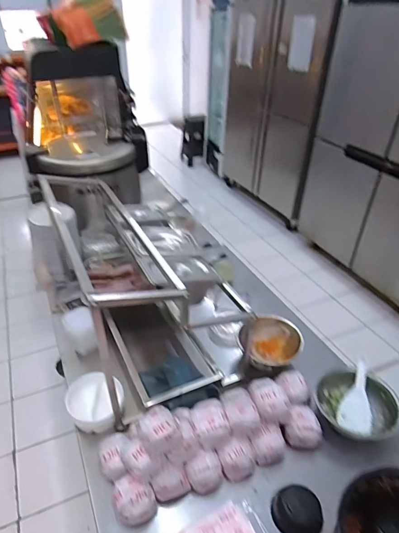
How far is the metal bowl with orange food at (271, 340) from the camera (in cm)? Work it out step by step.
Edge pixels: (238, 343), (303, 343)
True size ≈ 17.2 cm
Size in pixels = 303 - 238 = 65 px
Focal length ≈ 360 px
Distance = focal length × true size / size in pixels = 360 × 17.2 / 65 = 95.3 cm
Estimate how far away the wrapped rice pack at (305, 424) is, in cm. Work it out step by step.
Edge pixels: (302, 404), (302, 450)
True size ≈ 10.1 cm
Size in pixels = 450 - 404 = 46 px
Distance = focal length × true size / size in pixels = 360 × 10.1 / 46 = 79.0 cm
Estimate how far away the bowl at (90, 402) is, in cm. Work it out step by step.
Edge pixels: (94, 371), (94, 433)
True size ≈ 14.5 cm
Size in pixels = 433 - 371 = 62 px
Distance = focal length × true size / size in pixels = 360 × 14.5 / 62 = 84.2 cm
